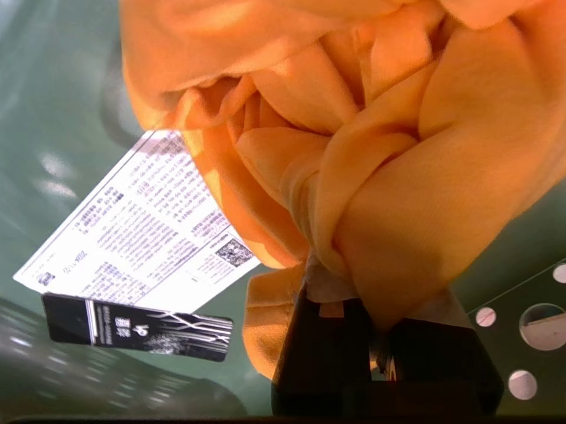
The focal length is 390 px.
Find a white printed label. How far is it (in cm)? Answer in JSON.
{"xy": [148, 251], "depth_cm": 19.2}
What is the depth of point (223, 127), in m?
0.147
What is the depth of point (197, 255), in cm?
19.5
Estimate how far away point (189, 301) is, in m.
0.217
